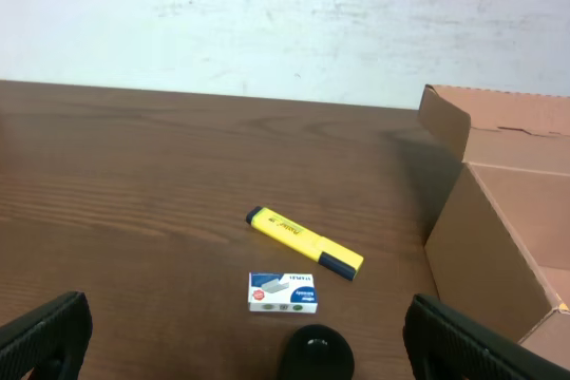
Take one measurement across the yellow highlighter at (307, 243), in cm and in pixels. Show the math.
Actual span ≈ 11.4 cm
Edges: (248, 214), (358, 269)
Span in pixels = sqrt((358 - 248)^2 + (269 - 214)^2) = 123 px
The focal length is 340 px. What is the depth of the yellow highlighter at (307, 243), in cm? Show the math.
Depth = focal length * actual span / span in pixels = 340 * 11.4 / 123 = 31.5 cm
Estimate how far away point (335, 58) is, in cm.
55.7
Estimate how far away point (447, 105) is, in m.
0.306
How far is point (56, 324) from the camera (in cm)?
8.0
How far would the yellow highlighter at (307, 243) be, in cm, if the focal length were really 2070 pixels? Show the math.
Depth = focal length * actual span / span in pixels = 2070 * 11.4 / 123 = 191.9 cm
